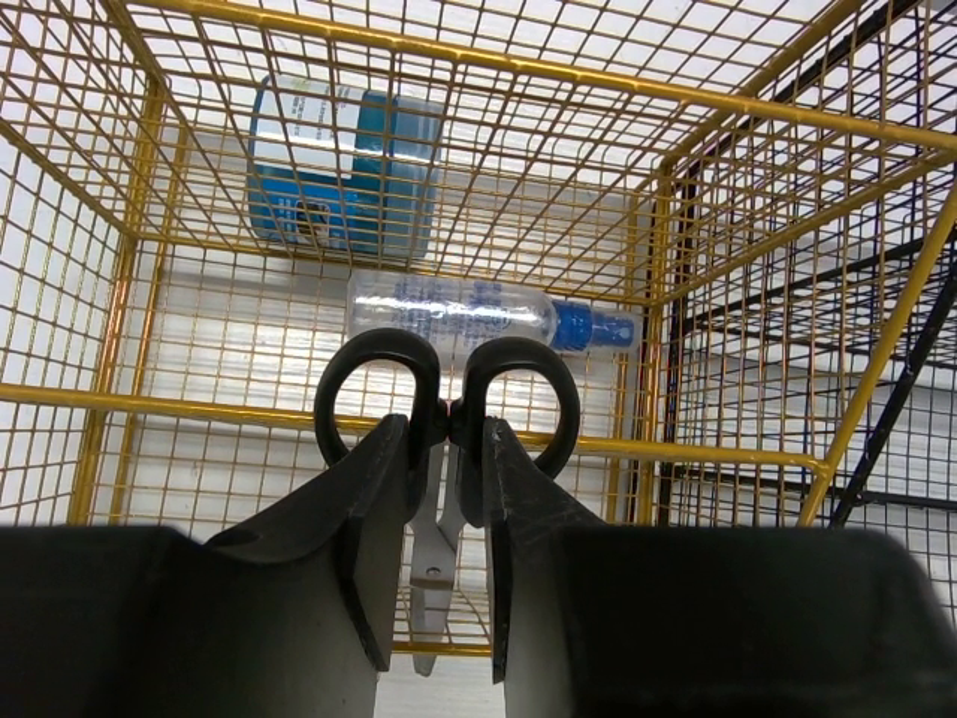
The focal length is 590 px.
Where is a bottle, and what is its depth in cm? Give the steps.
Pixel: (456, 314)
Opposite edges: (347, 307), (636, 334)
Size in the image = sqrt((636 - 347)**2 + (334 - 307)**2) = 290 px
True size ~ 13.7 cm
Depth = focal length * true size / size in the image = 590 * 13.7 / 290 = 27.9 cm
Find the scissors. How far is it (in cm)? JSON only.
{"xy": [437, 419], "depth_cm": 14.5}
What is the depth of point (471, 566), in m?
0.30
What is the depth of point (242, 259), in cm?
29.9
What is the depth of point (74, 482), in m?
0.27
